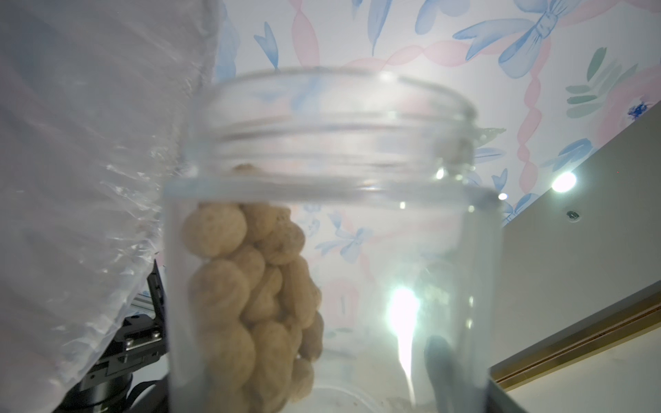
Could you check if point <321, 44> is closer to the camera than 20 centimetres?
no

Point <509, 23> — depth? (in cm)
The camera is 37.1 centimetres from point <509, 23>.

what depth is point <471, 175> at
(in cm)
Maybe 52.6 centimetres.

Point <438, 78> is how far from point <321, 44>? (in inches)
Somewhere around 8.6 inches.

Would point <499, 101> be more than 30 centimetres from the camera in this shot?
yes

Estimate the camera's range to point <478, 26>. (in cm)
The depth is 37.6 centimetres.

